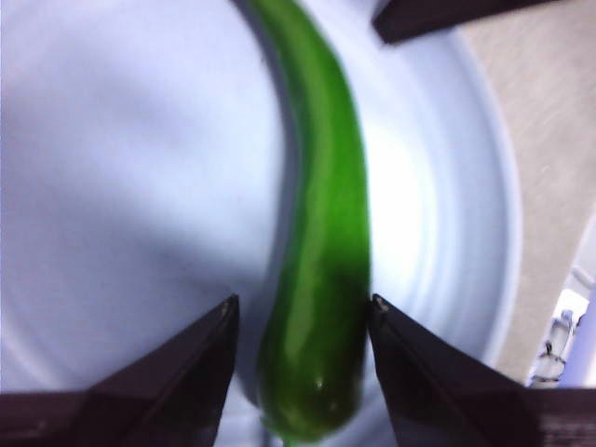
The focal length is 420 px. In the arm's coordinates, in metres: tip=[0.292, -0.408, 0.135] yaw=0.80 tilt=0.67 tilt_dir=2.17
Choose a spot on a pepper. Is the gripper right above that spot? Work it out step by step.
Pepper: at (321, 270)
Going straight down, the gripper lands at: (302, 311)
Gap right in the image ≈ 0.007 m
Gap up in the image ≈ 0.014 m
Image right, in the arm's axes = (cos(yaw), sin(yaw)) = (cos(0.80), sin(0.80)) = (0.697, 0.717)
Image up, in the arm's axes = (-sin(yaw), cos(yaw)) = (-0.717, 0.697)
Move = gap right × image right + gap up × image up = 0.007 × (0.697, 0.717) + 0.014 × (-0.717, 0.697) = (-0.005, 0.015) m
Target = tip + move = (0.292, -0.408) + (-0.005, 0.015) = (0.287, -0.393) m
Distance to move = √((-0.005)² + 0.015²) = 0.016 m
Lined up (within 0.02 m)? 0.016 < 0.02, so yes
